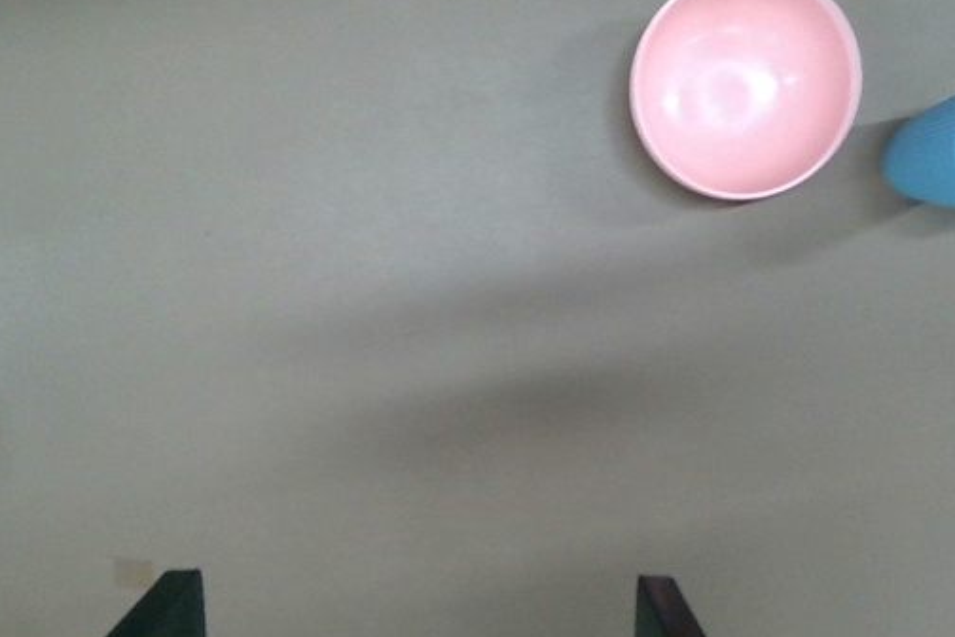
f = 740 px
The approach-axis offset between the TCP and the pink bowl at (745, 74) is 13 inches.
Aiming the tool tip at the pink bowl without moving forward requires 7 inches to the right and 7 inches up.
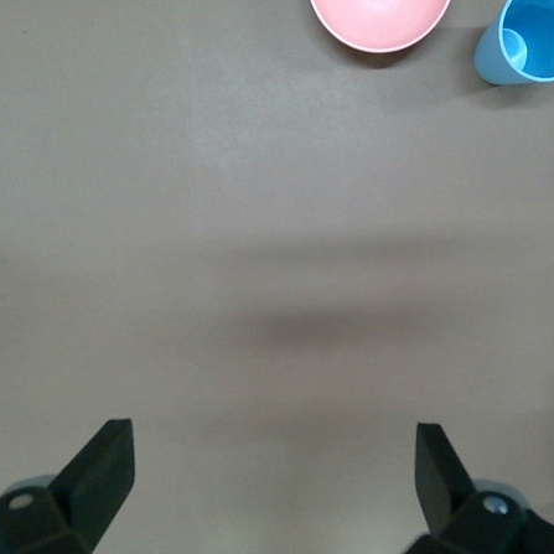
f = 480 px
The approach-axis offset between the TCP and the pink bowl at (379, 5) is 14 inches.
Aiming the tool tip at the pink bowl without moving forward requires 3 inches to the right and 11 inches up.
